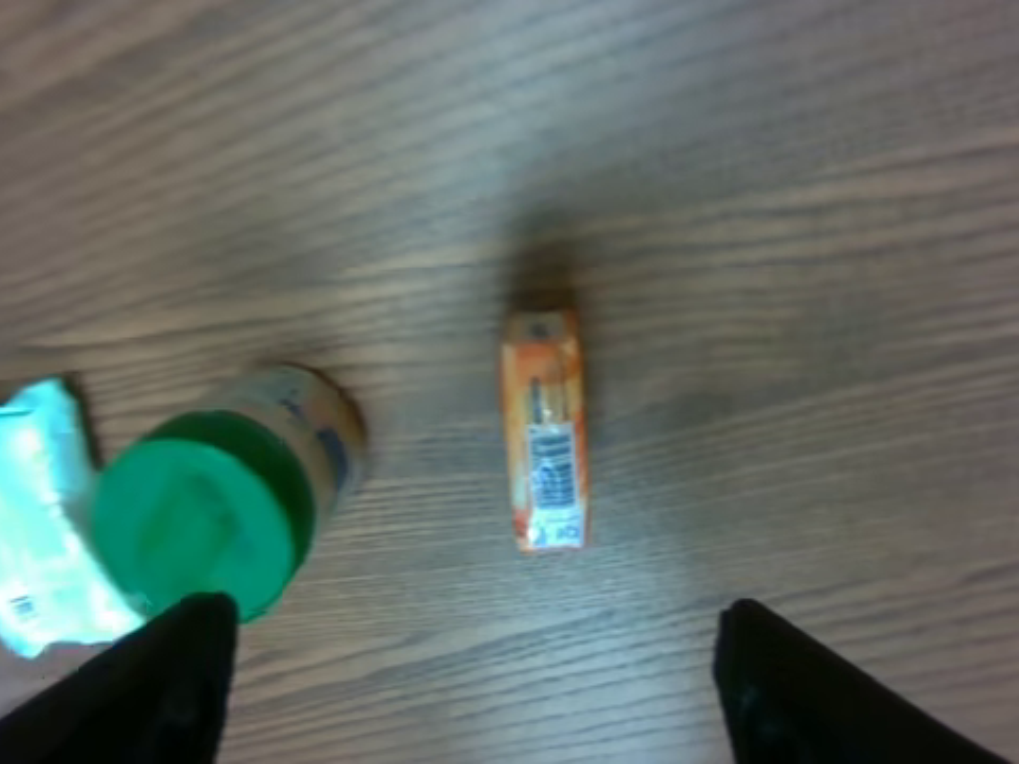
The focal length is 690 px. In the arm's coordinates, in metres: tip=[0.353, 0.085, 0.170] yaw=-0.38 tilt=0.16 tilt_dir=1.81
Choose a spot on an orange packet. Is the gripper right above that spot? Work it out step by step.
Orange packet: pixel (540, 349)
Going straight down, the gripper lands at: (518, 375)
Offset right in the image ≈ 0.006 m
Offset up in the image ≈ 0.008 m
Image right, in the arm's axes = (cos(yaw), sin(yaw)) = (cos(-0.38), sin(-0.38)) = (0.929, -0.371)
Image up, in the arm's axes = (-sin(yaw), cos(yaw)) = (0.371, 0.929)
Move = offset right × image right + offset up × image up = 0.006 × (0.929, -0.371) + 0.008 × (0.371, 0.929) = (0.009, 0.005) m
Target = tip + move = (0.353, 0.085) + (0.009, 0.005) = (0.362, 0.090) m
Distance to move = √(0.009² + 0.005²) = 0.010 m
Lined up (within 0.02 m)? 0.010 < 0.02, so yes
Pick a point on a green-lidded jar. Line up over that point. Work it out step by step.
Green-lidded jar: pixel (219, 497)
Going straight down, the gripper lands at: (518, 375)
Offset right in the image ≈ -0.086 m
Offset up in the image ≈ -0.032 m
Image right, in the arm's axes = (cos(yaw), sin(yaw)) = (cos(-0.38), sin(-0.38)) = (0.929, -0.371)
Image up, in the arm's axes = (-sin(yaw), cos(yaw)) = (0.371, 0.929)
Move = offset right × image right + offset up × image up = -0.086 × (0.929, -0.371) + (-0.032) × (0.371, 0.929) = (-0.092, 0.002) m
Target = tip + move = (0.353, 0.085) + (-0.092, 0.002) = (0.261, 0.087) m
Distance to move = √((-0.092)² + 0.002²) = 0.092 m
Lined up before the move (within 0.02 m)? 0.092 ≥ 0.02, so no
